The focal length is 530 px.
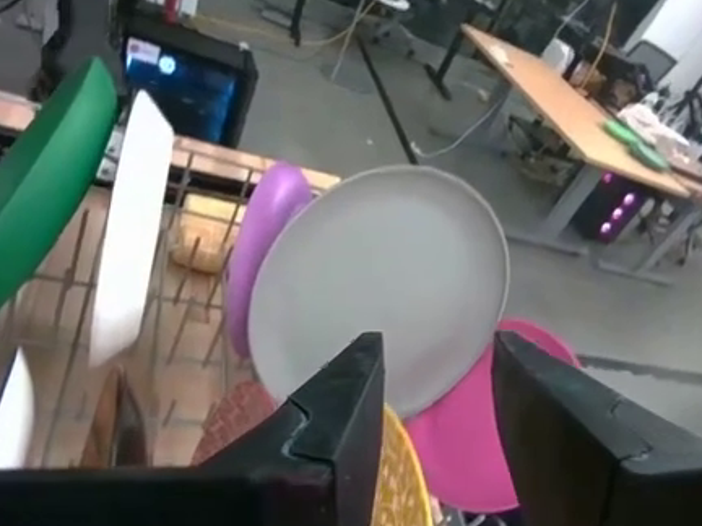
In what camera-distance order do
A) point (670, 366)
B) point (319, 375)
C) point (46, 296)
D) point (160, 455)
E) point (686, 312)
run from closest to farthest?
point (319, 375) < point (160, 455) < point (46, 296) < point (670, 366) < point (686, 312)

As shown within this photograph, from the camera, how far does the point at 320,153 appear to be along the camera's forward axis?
282.9 centimetres

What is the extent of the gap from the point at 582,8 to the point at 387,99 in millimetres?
1562

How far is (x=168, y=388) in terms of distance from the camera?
520 millimetres

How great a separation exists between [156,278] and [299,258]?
233mm

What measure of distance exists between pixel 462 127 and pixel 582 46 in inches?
39.76

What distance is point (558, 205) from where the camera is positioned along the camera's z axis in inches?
111.16

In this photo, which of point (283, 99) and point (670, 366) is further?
point (283, 99)

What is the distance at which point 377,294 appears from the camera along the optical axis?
1.718 feet

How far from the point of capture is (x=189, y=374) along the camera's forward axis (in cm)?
54.2

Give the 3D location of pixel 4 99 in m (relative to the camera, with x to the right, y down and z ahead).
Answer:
(-0.470, -0.222, 0.768)

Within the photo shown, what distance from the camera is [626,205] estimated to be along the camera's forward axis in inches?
122.79

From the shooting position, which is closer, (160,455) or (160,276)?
(160,455)

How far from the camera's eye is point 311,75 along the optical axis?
3.609 meters

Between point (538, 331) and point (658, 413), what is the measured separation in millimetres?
2130

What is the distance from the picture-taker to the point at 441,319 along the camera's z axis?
0.550m

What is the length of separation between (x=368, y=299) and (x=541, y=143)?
155.56 inches

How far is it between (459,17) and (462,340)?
4.153 metres

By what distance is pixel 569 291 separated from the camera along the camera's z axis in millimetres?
2737

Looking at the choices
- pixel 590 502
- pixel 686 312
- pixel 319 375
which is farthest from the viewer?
pixel 686 312

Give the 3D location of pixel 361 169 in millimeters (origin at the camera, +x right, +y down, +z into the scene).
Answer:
(63, -499, 2848)

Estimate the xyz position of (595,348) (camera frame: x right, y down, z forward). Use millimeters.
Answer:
(1158, 404, 2403)
